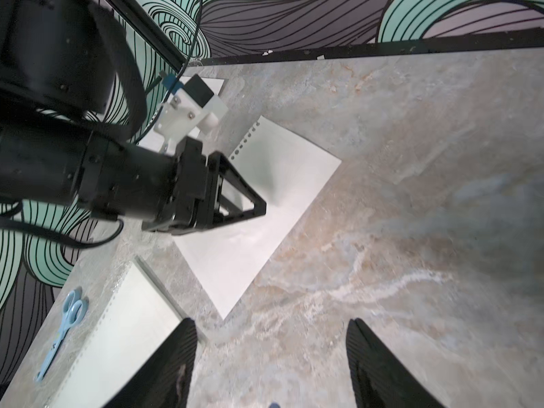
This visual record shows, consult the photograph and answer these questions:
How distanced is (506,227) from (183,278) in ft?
1.040

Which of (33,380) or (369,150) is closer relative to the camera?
(369,150)

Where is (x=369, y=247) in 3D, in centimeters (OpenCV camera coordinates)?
(8.7, 3.6, 20.8)

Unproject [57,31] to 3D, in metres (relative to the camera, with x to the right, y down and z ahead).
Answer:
(-0.122, -0.092, 0.126)

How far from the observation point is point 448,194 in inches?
7.67

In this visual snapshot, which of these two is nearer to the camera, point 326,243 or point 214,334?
point 326,243

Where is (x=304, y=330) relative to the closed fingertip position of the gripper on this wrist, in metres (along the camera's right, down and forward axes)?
(0.032, 0.056, 0.113)

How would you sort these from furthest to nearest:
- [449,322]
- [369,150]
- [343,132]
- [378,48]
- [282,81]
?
1. [282,81]
2. [378,48]
3. [343,132]
4. [369,150]
5. [449,322]

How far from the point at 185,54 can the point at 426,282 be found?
0.565 meters

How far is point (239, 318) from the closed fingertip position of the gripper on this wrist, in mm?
161

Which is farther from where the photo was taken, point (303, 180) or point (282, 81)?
point (282, 81)

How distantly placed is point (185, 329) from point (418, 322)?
0.172 meters

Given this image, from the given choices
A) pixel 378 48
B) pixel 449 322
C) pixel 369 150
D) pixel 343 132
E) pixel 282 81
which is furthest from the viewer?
pixel 282 81

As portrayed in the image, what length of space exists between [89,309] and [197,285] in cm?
23.1

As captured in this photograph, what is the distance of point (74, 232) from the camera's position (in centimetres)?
46.8

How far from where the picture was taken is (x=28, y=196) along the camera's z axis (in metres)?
0.148

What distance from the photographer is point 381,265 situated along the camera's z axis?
199 mm

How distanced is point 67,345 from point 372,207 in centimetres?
49.4

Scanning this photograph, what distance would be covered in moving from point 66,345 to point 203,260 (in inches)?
11.67

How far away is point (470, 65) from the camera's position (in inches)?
8.77

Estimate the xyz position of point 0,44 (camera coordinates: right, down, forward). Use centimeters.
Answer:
(-14.7, -8.1, 11.9)

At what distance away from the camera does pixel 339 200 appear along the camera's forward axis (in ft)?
0.772

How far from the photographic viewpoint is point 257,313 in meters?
0.234

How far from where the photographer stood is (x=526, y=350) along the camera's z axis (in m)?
0.148

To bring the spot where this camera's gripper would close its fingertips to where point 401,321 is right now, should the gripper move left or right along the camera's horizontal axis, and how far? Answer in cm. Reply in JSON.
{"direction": "right", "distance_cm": 10.2}

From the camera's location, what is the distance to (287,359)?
0.680 feet

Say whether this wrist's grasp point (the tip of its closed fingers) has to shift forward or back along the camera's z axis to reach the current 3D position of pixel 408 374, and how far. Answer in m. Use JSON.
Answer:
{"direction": "back", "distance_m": 0.027}
